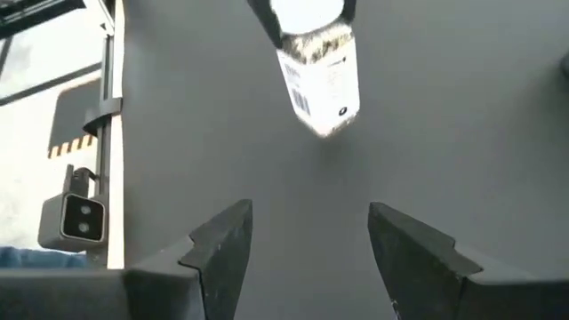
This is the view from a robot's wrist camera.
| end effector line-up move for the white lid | Left 1 millimeter / up 76 millimeters. |
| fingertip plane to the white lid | 84 millimeters. |
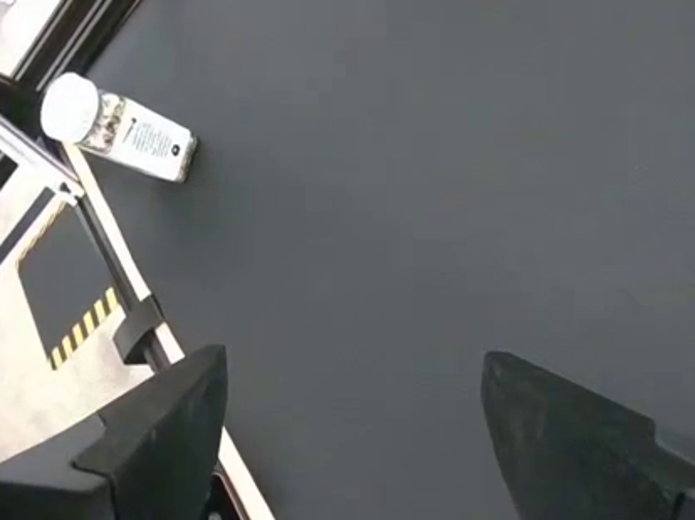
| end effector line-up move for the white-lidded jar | Left 151 millimeters / up 26 millimeters. |
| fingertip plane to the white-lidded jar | 275 millimeters. |
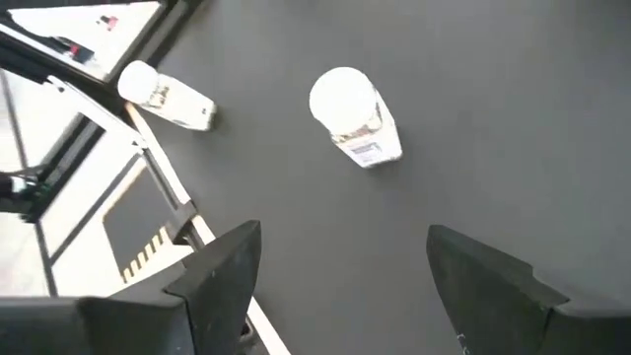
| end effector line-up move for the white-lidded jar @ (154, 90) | Left 193 millimeters / up 24 millimeters. |
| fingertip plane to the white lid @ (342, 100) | 135 millimeters. |
